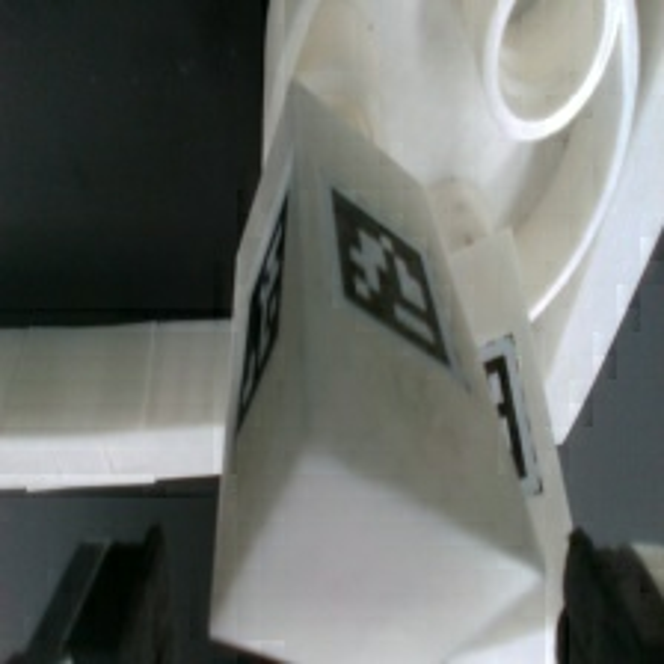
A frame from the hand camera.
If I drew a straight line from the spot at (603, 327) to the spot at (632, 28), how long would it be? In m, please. The distance is about 0.069 metres.
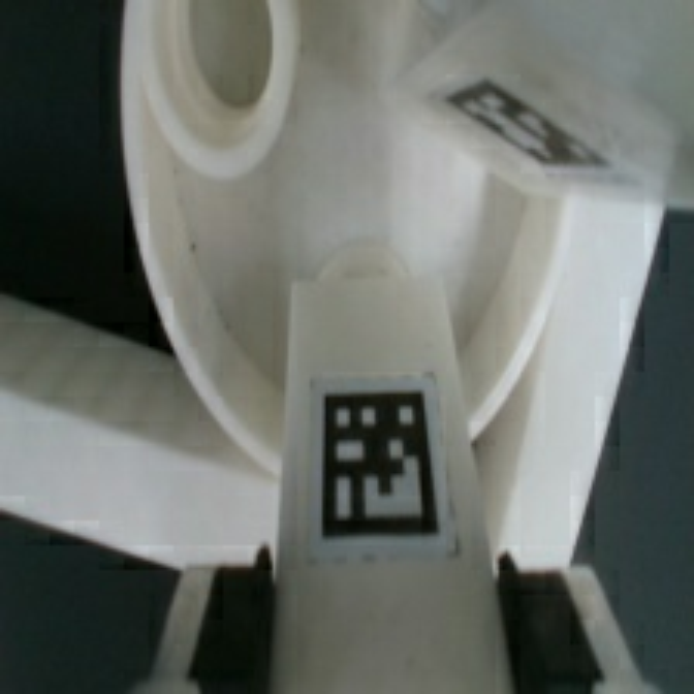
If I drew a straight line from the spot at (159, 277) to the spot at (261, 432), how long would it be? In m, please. The distance is about 0.033 metres.
